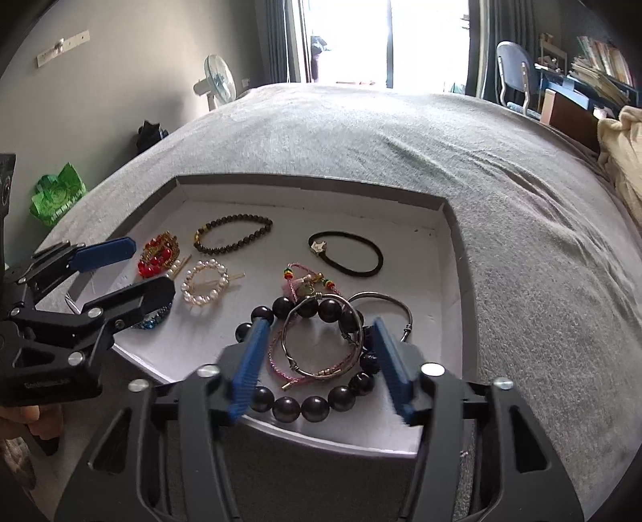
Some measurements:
distance camera the point at (371, 273)
I need it in meters. Round it.
0.18 m
Which one is closer up, the point at (200, 131) or the point at (219, 62)?
The point at (200, 131)
how far away is the point at (153, 96) from the camera in this shot
I need it in meters. Round it.
1.05 m
How do the point at (378, 293) and the point at (222, 252) compare, which is closer to the camera?
The point at (378, 293)
Camera distance of the point at (374, 251)? I need it in meters. Round it.
0.20 m
Estimate the distance that separates the point at (222, 252) and the point at (153, 96). I need it in meters. Round it.
1.67 m
